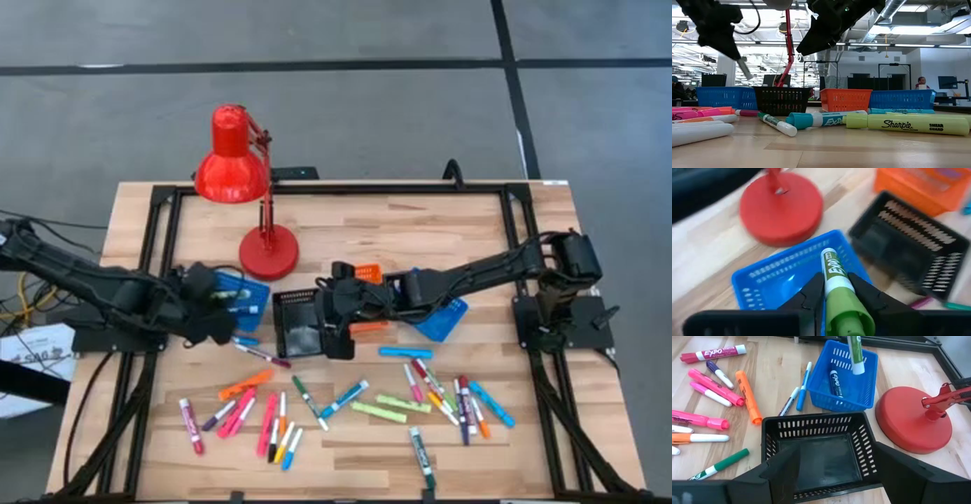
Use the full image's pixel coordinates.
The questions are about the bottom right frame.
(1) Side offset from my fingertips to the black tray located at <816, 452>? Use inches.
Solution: Left: 0.8 inches.
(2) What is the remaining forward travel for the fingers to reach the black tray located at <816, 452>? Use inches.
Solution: Approximately 4.7 inches.
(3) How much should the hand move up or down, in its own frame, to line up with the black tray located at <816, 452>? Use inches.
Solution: Down: 3.2 inches.
